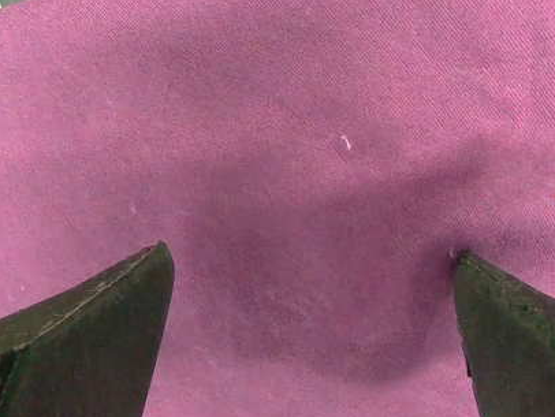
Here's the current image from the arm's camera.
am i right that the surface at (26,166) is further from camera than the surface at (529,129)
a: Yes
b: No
a
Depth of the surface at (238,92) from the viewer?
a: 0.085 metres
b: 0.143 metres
b
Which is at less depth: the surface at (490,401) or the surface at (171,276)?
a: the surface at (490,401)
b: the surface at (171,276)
a
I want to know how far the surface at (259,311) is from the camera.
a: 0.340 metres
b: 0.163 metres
b
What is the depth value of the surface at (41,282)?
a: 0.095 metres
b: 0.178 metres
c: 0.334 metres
b
